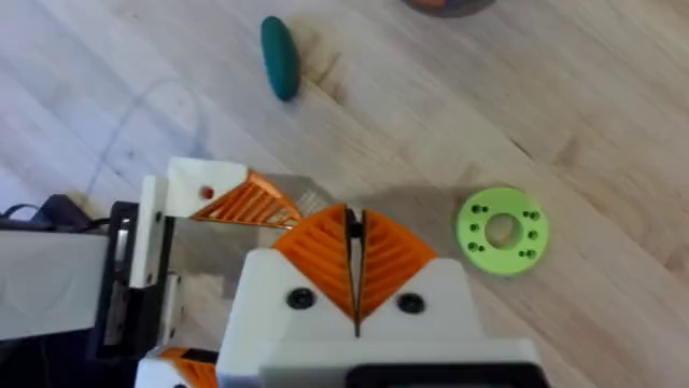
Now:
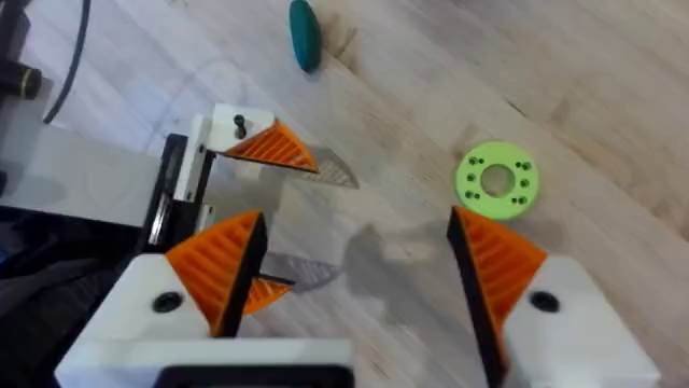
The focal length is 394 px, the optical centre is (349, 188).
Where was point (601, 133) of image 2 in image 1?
[611, 177]
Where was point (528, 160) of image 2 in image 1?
[536, 209]
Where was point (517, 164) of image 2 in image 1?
[524, 213]
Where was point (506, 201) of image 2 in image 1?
[513, 254]
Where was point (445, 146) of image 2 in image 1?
[443, 188]
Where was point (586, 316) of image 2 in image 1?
on the gripper
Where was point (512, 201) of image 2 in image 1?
[520, 254]
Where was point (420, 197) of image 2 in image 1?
hidden
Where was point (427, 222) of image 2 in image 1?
hidden
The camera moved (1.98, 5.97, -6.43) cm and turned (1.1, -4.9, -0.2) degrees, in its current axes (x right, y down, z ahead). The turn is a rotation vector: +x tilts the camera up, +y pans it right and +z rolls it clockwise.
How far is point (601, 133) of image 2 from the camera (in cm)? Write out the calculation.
Same point in image 1: (611, 177)
Lens distortion: small
Without the rotation = (611, 177) rotated by (-1.1, 4.9, 0.2) degrees = (663, 185)
Disparity in x = 663 - 601 = 62 px
Pixels from centre = 663 - 349 = 314 px
Depth = (focal length * move right - pixels from centre * move ahead) / disparity = (394 * 1.98 - 314 * (-6.43)) / 62 = (780.12 - (-2019.02)) / 62 = 2799.14 / 62 = 45.1 cm
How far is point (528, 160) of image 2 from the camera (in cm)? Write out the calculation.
Same point in image 1: (536, 209)
Lens distortion: small
Without the rotation = (536, 209) rotated by (-1.1, 4.9, 0.2) degrees = (579, 218)
Disparity in y = 218 - 160 = 58 px
Pixels from centre = 218 - 188 = 30 px
Depth = (focal length * move down - pixels from centre * move ahead) / disparity = (394 * 5.97 - 30 * (-6.43)) / 58 = (2352.18 - (-192.9)) / 58 = 2545.08 / 58 = 43.9 cm
